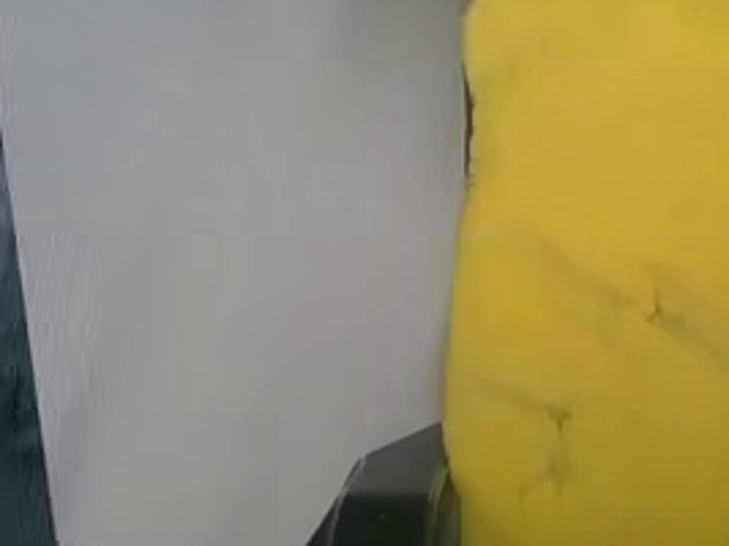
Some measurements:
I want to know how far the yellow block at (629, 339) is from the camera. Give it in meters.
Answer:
roughly 0.082 m
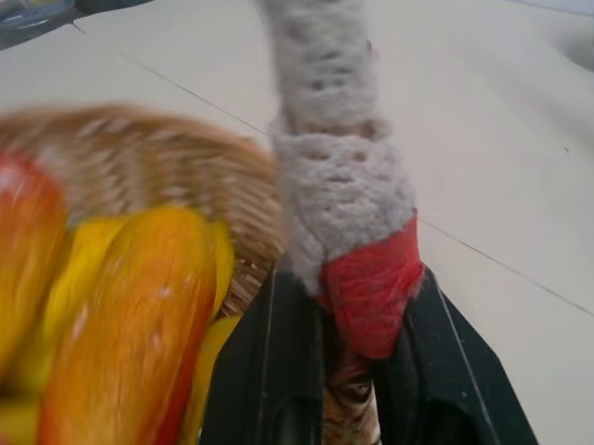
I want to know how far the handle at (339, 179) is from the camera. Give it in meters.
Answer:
roughly 0.060 m
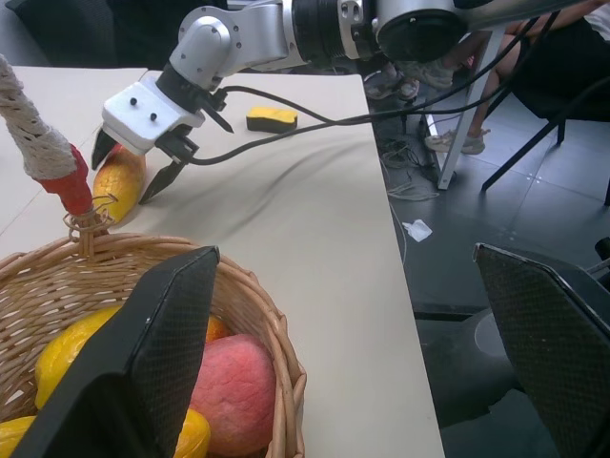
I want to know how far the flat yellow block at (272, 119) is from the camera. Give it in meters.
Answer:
roughly 0.496 m
